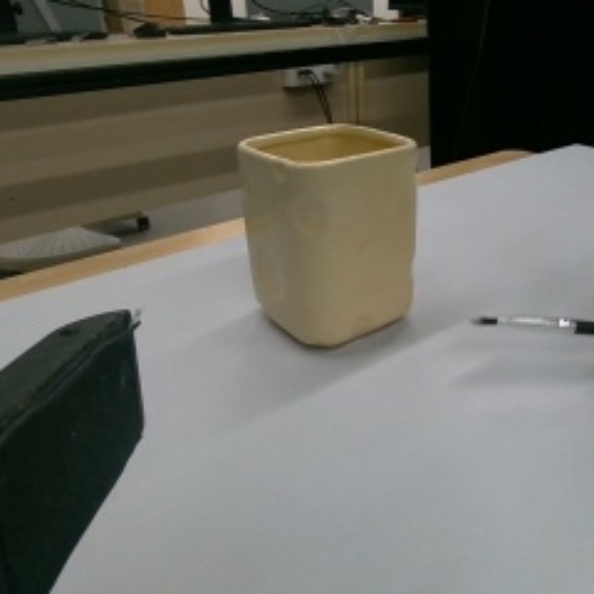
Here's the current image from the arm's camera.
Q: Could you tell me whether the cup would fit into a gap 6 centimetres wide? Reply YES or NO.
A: NO.
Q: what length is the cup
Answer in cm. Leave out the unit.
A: 13.7
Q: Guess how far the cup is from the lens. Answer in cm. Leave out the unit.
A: 25.8
